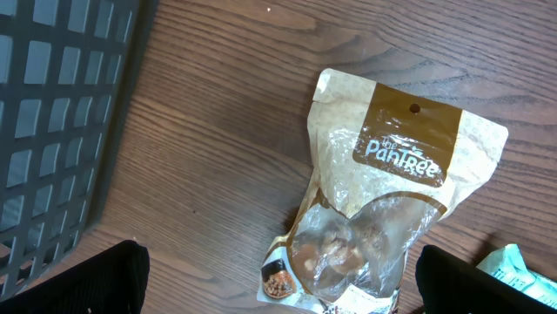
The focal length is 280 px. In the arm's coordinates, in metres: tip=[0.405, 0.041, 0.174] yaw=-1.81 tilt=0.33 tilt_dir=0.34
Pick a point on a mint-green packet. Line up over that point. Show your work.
Mint-green packet: pixel (503, 265)
Where the gripper would land: (312, 165)
Error right in the picture ≈ 0.156 m
Error up in the picture ≈ -0.073 m
Picture right, in the arm's axes = (cos(yaw), sin(yaw)) = (cos(-1.81), sin(-1.81)) = (-0.237, -0.972)
Picture up, in the arm's axes = (-sin(yaw), cos(yaw)) = (0.972, -0.237)
Move = error right · picture right + error up · picture up = 0.156 · (-0.237, -0.972) + (-0.073) · (0.972, -0.237) = (-0.108, -0.134) m
Goal = tip + move = (0.405, 0.041) + (-0.108, -0.134) = (0.297, -0.093) m
Distance to move = √((-0.108)² + (-0.134)²) = 0.172 m
Lined up before moving (within 0.02 m)? 0.172 ≥ 0.02, so no
